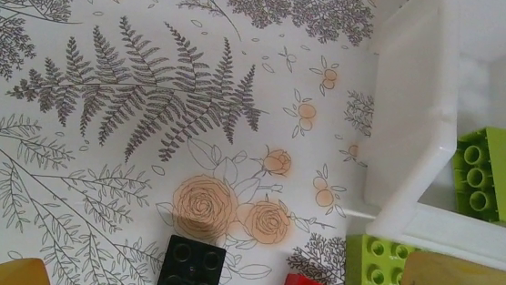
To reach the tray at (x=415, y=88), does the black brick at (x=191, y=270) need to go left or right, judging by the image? right
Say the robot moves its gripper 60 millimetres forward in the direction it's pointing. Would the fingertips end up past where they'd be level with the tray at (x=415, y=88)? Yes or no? no
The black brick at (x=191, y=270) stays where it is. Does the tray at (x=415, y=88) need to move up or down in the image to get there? down
